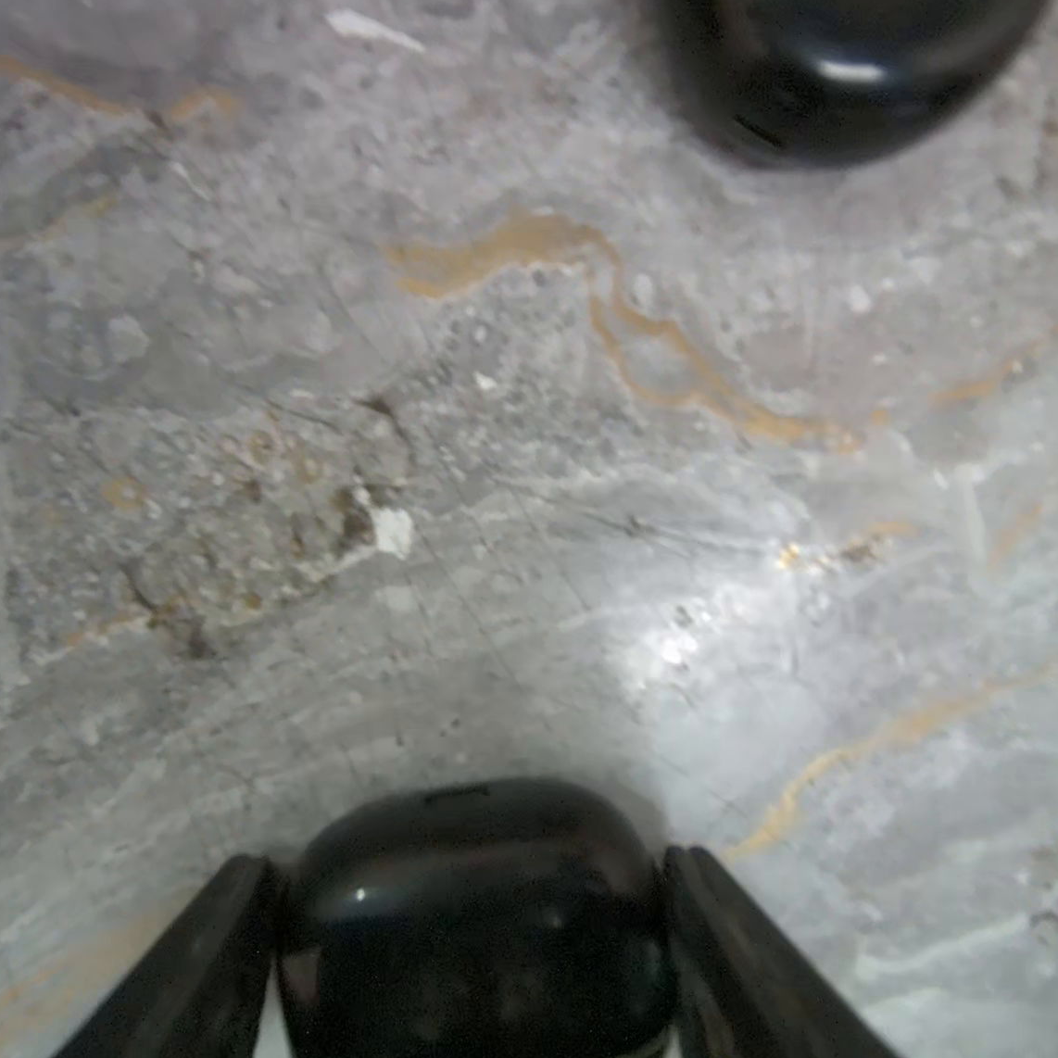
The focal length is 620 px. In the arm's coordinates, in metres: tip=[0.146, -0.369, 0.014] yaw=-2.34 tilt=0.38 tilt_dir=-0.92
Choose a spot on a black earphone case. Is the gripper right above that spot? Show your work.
Black earphone case: pixel (474, 913)
Spot straight below the gripper: (467, 872)
Gap right in the image ~ 0.000 m
Gap up in the image ~ 0.006 m (measured parallel to the ground, though from here the point appears below the landing spot)
Image right, in the arm's axes = (cos(yaw), sin(yaw)) = (cos(-2.34), sin(-2.34)) = (-0.696, -0.718)
Image up, in the arm's axes = (-sin(yaw), cos(yaw)) = (0.718, -0.696)
Move = gap right * image right + gap up * image up = 0.000 * (-0.696, -0.718) + 0.006 * (0.718, -0.696) = (0.004, -0.004) m
Goal = tip + move = (0.146, -0.369) + (0.004, -0.004) = (0.150, -0.373) m
Distance to move = sqrt(0.004**2 + (-0.004)**2) = 0.006 m
Lined up (within 0.02 m)? 0.006 < 0.02, so yes
